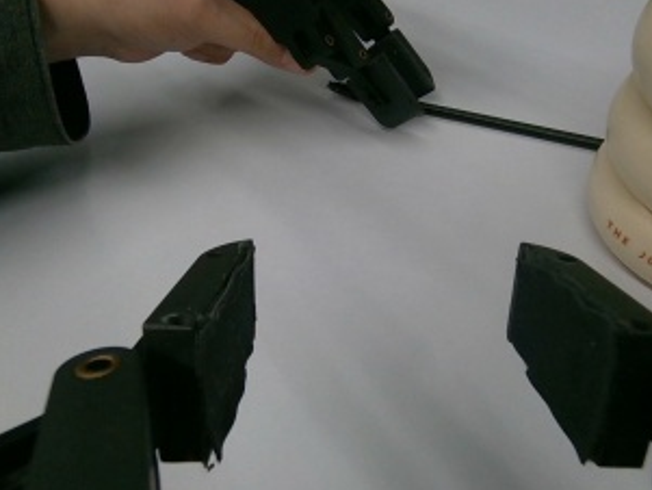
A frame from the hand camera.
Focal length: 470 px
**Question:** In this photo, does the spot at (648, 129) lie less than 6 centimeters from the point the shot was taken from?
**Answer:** no

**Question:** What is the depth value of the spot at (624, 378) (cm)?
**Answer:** Looks like 6.8 centimeters.

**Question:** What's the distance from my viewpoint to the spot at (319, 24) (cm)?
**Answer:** That's 21.8 centimeters.

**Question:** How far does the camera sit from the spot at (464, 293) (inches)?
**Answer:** 7.7 inches or so.

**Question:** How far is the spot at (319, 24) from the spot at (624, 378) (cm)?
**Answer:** Best guess: 20.0 centimeters.

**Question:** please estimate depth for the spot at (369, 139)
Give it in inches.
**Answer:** Estimated at 10.6 inches.

